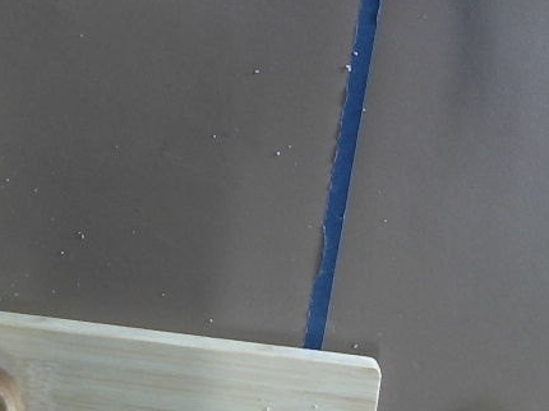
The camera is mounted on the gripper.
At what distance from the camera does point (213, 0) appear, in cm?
30 centimeters
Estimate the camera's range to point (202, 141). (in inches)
12 inches
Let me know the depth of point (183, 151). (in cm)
31 centimeters
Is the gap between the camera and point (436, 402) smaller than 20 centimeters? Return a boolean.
false
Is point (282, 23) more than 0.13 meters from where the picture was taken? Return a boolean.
true
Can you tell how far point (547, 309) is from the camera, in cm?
31 centimeters
